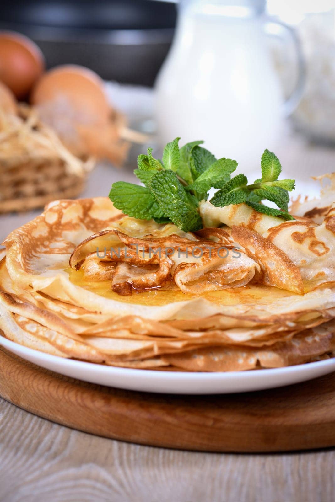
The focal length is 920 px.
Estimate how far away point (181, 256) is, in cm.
49.0
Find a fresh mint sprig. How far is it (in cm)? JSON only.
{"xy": [195, 184], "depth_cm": 51.7}
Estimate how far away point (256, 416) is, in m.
0.435
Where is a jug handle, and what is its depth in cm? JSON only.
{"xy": [301, 66], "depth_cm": 88.1}
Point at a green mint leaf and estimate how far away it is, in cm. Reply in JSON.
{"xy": [175, 201], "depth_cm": 50.2}
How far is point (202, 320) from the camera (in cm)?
43.5
